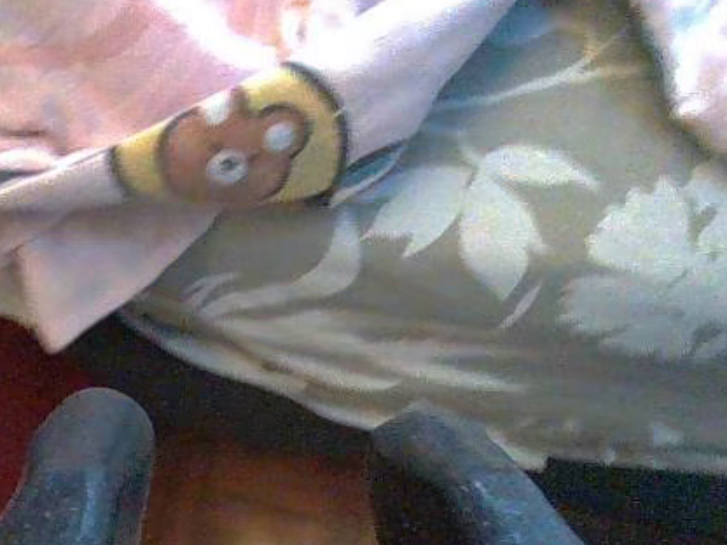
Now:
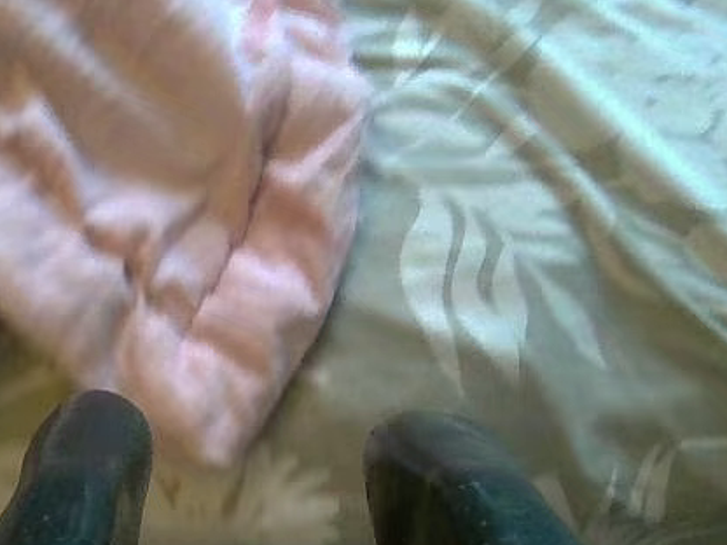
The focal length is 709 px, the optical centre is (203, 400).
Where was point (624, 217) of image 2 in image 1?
out of view
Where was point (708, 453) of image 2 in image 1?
out of view
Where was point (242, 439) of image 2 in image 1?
out of view
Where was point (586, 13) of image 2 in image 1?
out of view
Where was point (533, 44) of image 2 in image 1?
out of view
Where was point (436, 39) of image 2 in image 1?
out of view
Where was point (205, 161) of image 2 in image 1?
out of view
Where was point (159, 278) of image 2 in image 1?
out of view
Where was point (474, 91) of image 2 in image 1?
out of view
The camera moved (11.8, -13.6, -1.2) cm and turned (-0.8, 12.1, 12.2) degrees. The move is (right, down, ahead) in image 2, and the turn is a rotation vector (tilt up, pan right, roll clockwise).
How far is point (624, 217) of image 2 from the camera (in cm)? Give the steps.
Same point in image 1: out of view, so can't triangulate
Estimated depth: about 27.6 cm
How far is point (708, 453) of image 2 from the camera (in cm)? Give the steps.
Same point in image 1: out of view, so can't triangulate
Estimated depth: about 27.6 cm
